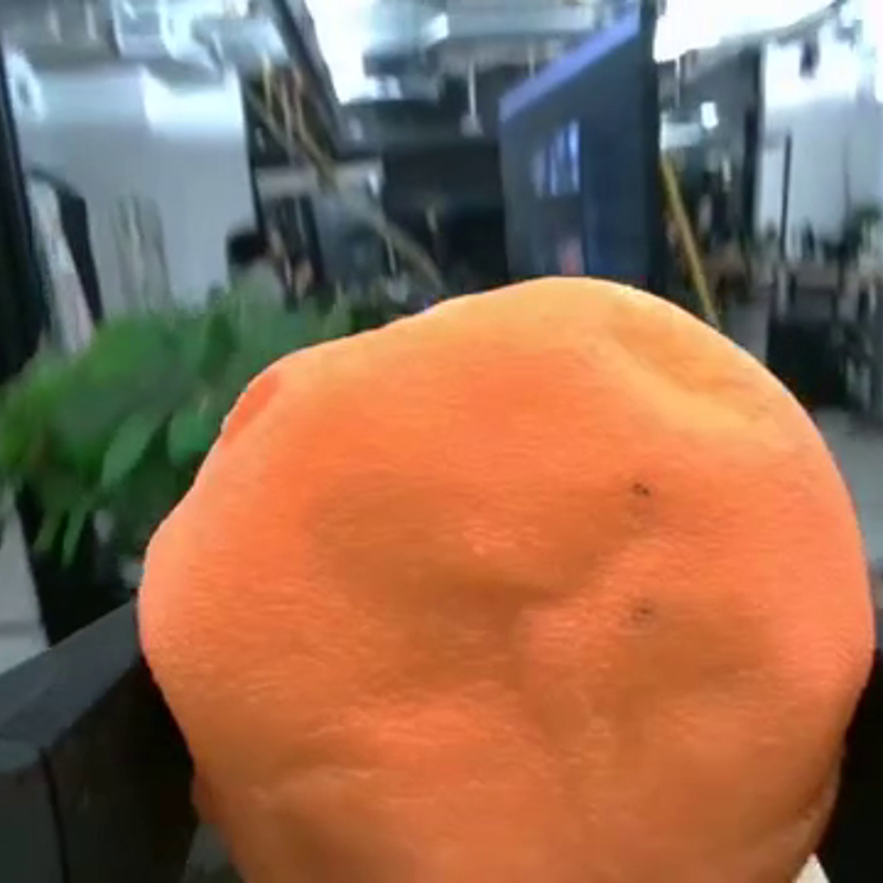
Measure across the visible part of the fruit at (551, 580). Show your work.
True size ≈ 6.8 cm
Edges: (143, 580), (869, 580)
Size in pixels = 869 - 143 = 726 px
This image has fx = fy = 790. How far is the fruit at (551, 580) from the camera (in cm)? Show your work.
Depth = focal length * true size / size in pixels = 790 * 6.8 / 726 = 7.4 cm
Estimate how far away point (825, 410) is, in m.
4.768
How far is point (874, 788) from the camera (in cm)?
7.6
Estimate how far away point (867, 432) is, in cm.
447.5
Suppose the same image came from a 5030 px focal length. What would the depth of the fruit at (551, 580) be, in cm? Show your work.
Depth = focal length * true size / size in pixels = 5030 * 6.8 / 726 = 47.1 cm
